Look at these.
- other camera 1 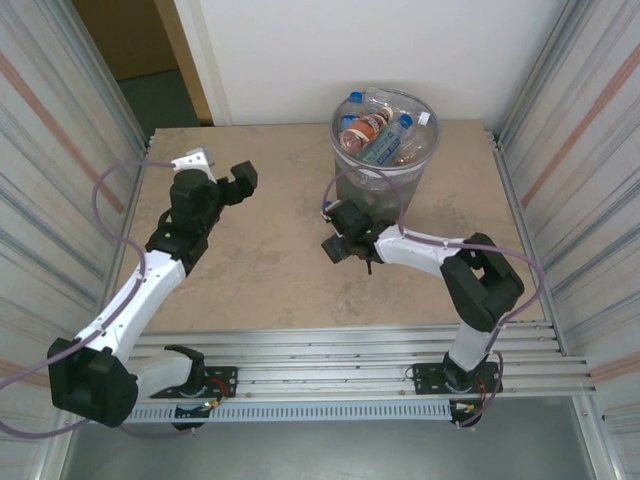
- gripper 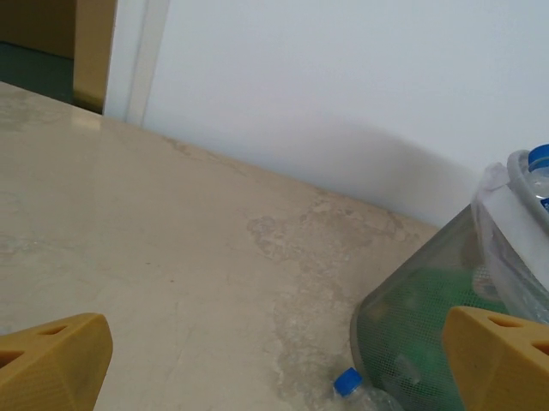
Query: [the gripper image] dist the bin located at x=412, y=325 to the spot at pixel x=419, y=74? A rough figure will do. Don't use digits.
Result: three hundred seventy-six millimetres
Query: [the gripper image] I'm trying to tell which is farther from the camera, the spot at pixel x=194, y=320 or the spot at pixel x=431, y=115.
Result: the spot at pixel x=431, y=115
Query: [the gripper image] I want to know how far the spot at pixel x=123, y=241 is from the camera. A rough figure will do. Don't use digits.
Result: three hundred ninety-eight millimetres
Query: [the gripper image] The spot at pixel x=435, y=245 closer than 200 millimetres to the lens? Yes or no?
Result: no
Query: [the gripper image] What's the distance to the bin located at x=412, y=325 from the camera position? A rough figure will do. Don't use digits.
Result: three hundred sixty-two millimetres
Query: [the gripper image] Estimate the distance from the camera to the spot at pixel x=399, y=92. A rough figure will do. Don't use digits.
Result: five hundred thirty-eight millimetres
